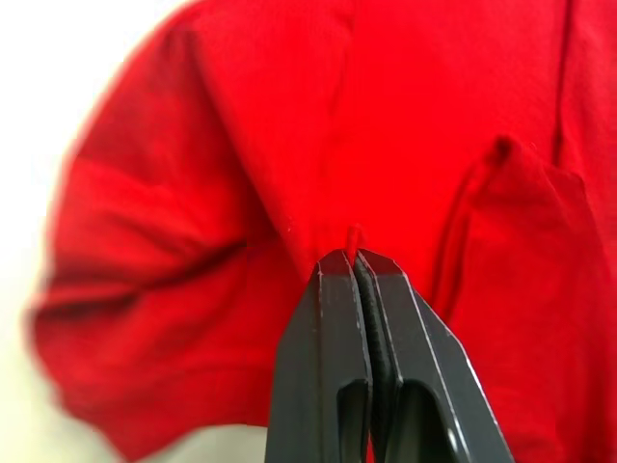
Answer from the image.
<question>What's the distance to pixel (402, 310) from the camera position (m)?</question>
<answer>0.067</answer>
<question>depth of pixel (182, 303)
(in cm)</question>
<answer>11.3</answer>
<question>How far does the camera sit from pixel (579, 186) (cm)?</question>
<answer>14.6</answer>
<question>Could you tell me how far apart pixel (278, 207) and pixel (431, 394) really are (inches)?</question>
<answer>2.5</answer>
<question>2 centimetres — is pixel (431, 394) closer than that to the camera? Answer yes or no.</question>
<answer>no</answer>
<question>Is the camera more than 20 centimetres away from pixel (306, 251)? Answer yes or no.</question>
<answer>no</answer>
